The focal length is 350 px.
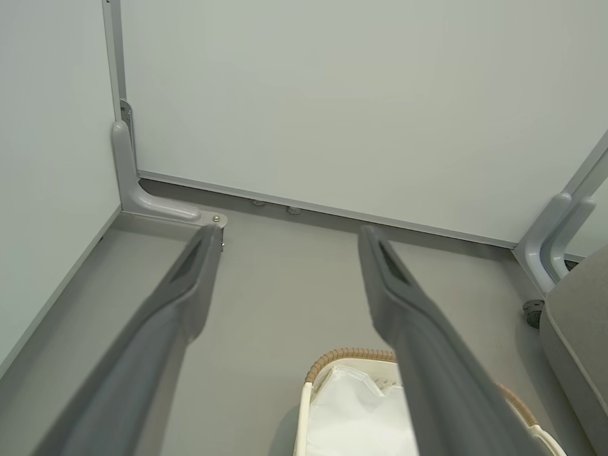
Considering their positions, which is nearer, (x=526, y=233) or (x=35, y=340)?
(x=35, y=340)

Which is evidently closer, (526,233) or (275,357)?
(275,357)

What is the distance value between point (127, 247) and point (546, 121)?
0.875 m

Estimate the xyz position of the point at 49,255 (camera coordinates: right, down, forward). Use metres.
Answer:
(-0.354, 0.038, 0.449)

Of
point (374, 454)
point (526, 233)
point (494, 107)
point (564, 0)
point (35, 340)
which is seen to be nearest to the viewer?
point (374, 454)

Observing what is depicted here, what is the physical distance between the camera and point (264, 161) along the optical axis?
740 mm

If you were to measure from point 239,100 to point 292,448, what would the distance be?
59.4 cm

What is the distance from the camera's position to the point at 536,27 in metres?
0.583

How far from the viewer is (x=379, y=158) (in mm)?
735

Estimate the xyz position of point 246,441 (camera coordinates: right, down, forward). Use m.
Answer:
(-0.080, 0.298, 0.478)

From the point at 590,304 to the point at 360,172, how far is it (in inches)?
17.97

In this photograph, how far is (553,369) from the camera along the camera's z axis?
0.704m

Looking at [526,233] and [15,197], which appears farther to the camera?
[526,233]

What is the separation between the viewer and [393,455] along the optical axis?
463mm

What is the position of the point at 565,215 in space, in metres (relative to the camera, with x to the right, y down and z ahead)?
(0.603, -0.029, 0.819)

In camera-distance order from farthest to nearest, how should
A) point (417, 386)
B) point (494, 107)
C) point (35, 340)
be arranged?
1. point (494, 107)
2. point (35, 340)
3. point (417, 386)

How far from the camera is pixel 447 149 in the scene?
72.3cm

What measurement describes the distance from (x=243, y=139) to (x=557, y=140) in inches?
25.14

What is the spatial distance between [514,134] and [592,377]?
44.8 centimetres

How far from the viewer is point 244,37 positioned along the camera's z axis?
23.09 inches

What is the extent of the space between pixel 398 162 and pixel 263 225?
339mm

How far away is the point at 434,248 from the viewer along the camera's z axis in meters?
0.915

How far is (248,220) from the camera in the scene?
32.81 inches
